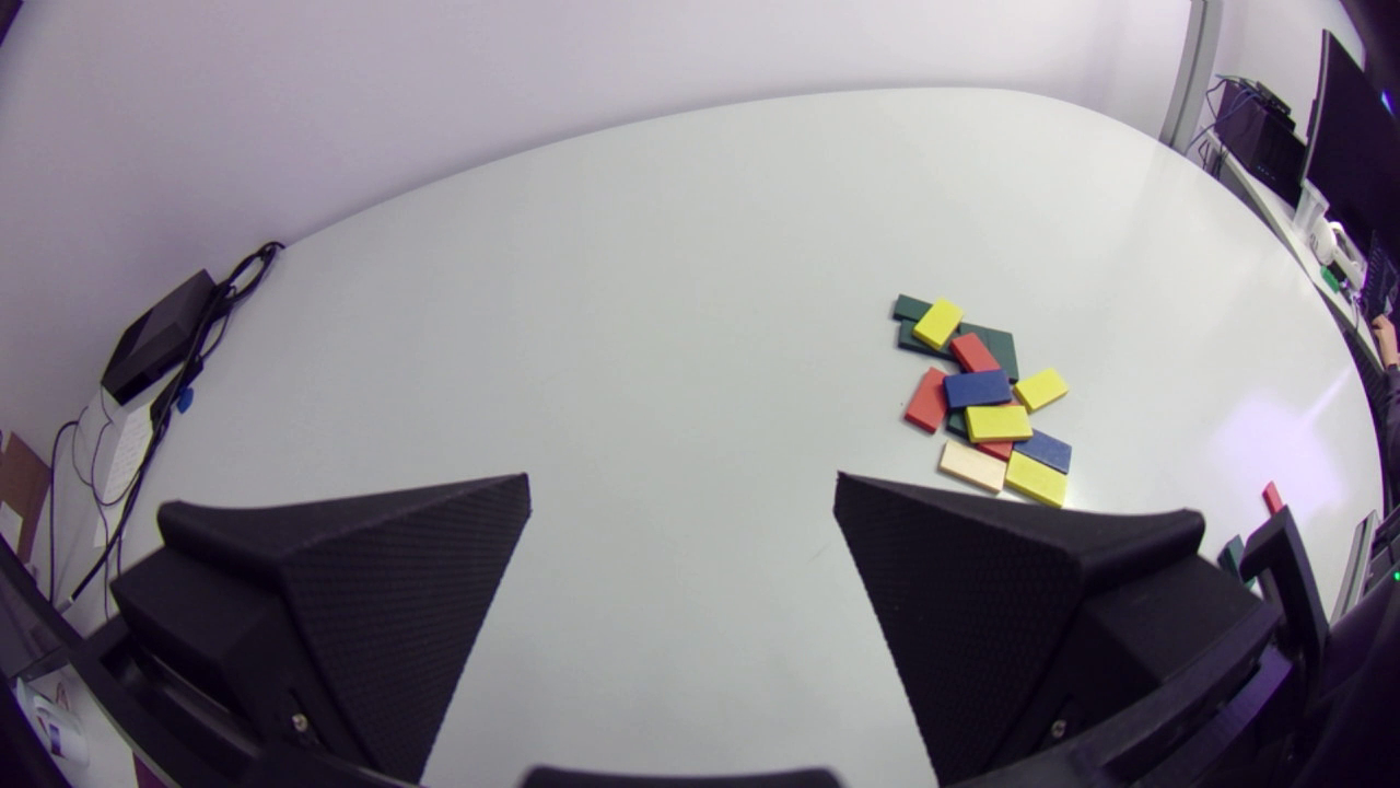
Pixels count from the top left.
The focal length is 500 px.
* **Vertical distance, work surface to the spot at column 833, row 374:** 0.000 meters
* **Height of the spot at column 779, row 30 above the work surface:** 0.092 meters
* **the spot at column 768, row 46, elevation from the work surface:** 0.070 meters
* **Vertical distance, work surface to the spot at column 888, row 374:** 0.000 meters
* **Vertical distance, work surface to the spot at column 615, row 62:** 0.079 meters
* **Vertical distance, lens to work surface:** 0.236 meters
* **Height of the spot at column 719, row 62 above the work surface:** 0.055 meters
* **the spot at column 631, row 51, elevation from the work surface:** 0.088 meters
